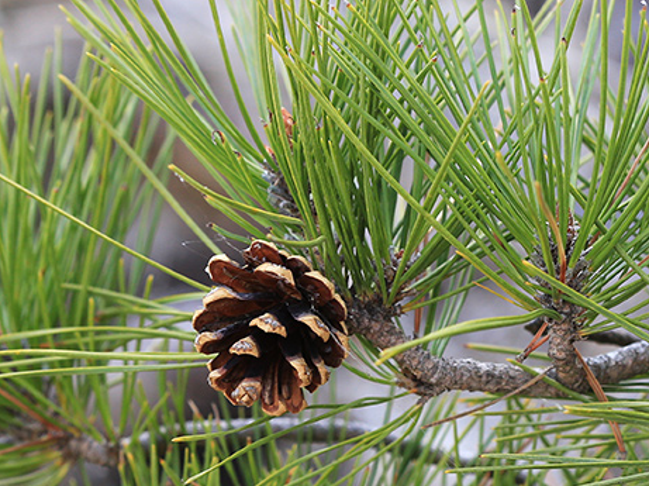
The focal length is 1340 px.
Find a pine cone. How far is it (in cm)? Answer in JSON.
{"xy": [271, 328], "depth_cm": 36.5}
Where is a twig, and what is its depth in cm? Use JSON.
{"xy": [597, 366], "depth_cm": 41.5}
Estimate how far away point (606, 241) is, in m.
0.383
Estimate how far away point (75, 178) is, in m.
0.512
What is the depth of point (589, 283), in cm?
39.3
